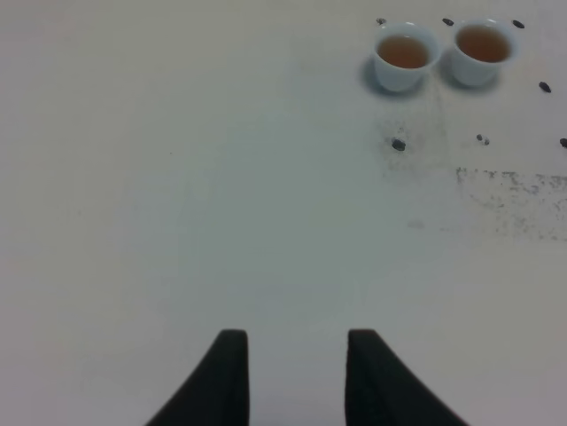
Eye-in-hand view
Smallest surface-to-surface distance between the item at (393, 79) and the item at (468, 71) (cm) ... 1.9
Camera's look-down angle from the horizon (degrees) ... 59
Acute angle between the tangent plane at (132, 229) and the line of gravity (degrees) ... 90
